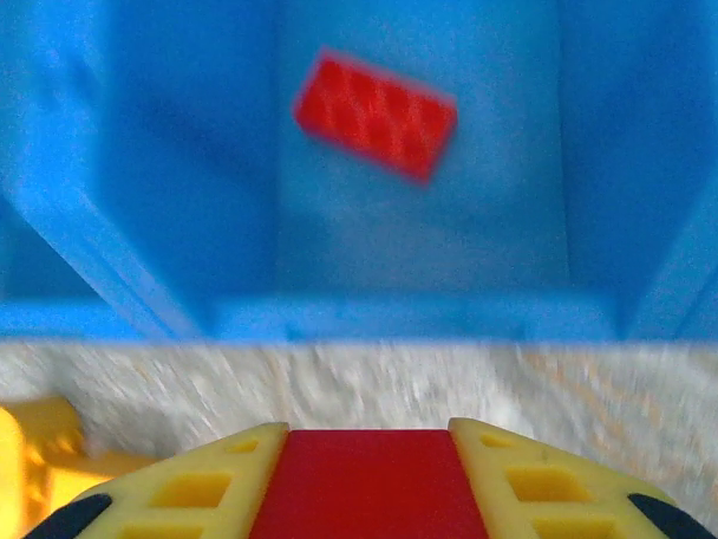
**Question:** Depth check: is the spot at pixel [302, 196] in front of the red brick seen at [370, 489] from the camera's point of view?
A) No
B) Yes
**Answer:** A

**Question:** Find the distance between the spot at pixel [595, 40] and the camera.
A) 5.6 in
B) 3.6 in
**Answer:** A

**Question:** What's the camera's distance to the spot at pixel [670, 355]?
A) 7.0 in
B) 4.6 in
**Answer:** A

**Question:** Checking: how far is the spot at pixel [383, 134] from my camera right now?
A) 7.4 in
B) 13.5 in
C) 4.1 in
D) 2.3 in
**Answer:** A

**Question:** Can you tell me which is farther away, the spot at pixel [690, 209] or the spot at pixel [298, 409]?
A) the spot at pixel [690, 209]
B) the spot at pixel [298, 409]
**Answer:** B

